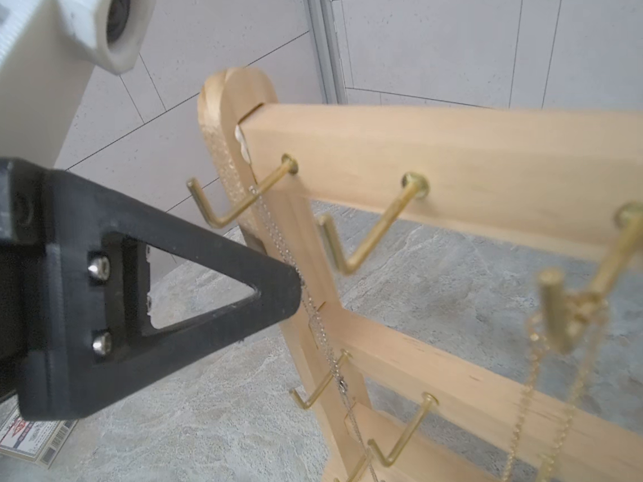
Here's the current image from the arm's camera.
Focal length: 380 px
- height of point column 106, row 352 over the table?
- Its height is 25.2 cm.
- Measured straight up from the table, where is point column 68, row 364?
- Its height is 25.6 cm.
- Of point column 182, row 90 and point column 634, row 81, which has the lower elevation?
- It's point column 634, row 81.
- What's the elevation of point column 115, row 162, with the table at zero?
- It's 14.9 cm up.
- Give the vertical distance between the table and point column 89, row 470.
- Its height is 0.0 cm.
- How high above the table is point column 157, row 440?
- Its height is 0.0 cm.
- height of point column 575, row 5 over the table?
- It's 17.4 cm up.
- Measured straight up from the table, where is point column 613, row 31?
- Its height is 15.3 cm.
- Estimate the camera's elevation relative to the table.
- The camera is at 32.2 cm.
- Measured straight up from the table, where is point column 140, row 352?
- It's 24.4 cm up.
